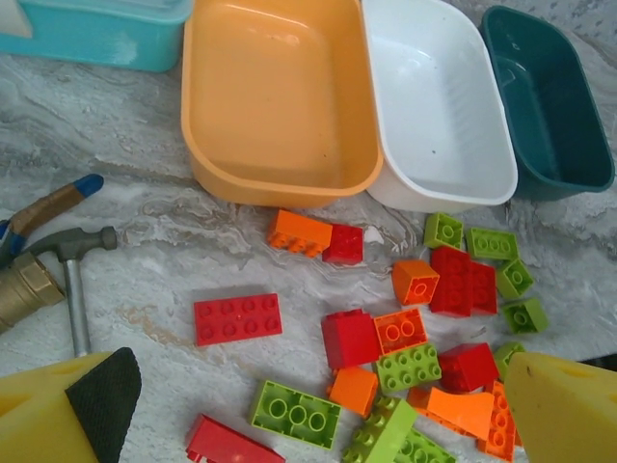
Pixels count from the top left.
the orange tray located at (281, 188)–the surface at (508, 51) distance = 446 millimetres
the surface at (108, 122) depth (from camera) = 310 millimetres
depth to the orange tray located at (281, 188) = 273 millimetres
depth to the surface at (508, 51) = 523 millimetres
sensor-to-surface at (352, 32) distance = 375 millimetres
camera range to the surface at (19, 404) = 68 millimetres
